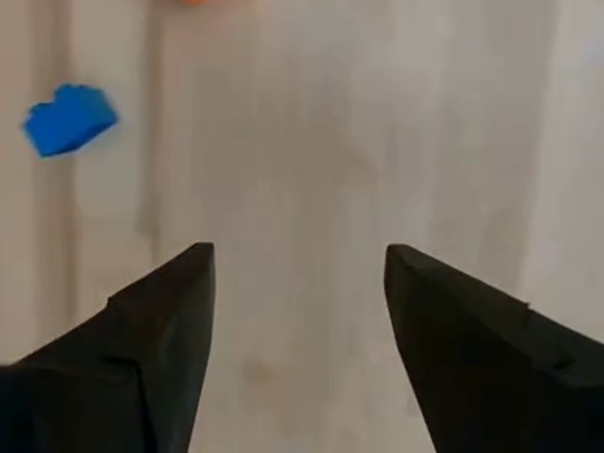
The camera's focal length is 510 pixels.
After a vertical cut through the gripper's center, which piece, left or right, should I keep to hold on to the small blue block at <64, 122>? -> Left
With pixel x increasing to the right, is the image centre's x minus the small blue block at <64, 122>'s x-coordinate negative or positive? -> Positive
